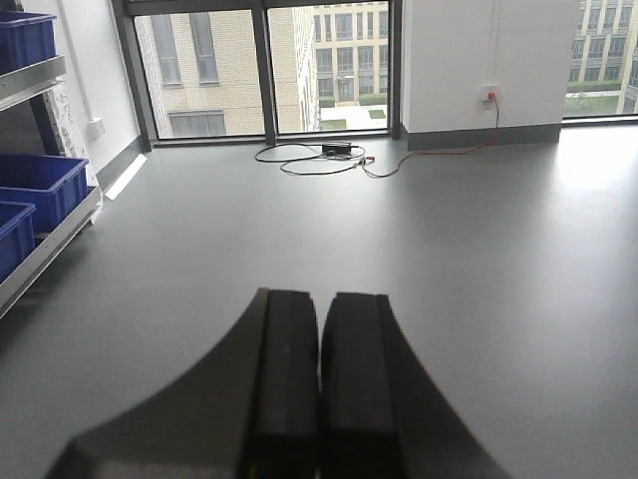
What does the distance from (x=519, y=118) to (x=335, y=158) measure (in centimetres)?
107.9

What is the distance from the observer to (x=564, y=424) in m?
1.17

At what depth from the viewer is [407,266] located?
1.81 metres

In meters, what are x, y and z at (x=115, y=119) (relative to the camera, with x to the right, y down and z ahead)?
(-1.158, -0.564, 2.860)

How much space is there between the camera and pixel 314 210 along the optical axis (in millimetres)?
2290

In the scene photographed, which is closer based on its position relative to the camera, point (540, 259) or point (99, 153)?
point (540, 259)

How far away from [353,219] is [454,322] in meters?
0.78

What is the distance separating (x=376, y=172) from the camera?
2.68 m

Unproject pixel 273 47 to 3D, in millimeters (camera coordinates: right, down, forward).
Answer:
(-258, -1045, 3056)

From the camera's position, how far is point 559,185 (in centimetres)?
237.0

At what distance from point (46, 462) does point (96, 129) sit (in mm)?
1842

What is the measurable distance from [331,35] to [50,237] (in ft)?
6.71

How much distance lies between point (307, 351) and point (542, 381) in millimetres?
1381

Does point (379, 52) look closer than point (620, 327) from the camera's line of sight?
No

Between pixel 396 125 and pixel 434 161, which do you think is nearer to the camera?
pixel 434 161

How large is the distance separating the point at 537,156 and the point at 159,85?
233.6 cm

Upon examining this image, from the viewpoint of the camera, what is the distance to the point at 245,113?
127.52 inches

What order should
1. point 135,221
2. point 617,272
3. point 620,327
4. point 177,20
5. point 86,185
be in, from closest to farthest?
point 620,327 < point 617,272 < point 86,185 < point 135,221 < point 177,20

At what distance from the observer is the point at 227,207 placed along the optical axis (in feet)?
7.83

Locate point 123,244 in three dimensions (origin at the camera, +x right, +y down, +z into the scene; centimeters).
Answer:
(-81.9, 12.0, 210.4)

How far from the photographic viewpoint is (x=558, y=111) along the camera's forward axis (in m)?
2.87

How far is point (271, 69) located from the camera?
3097mm

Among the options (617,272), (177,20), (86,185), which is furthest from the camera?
(177,20)
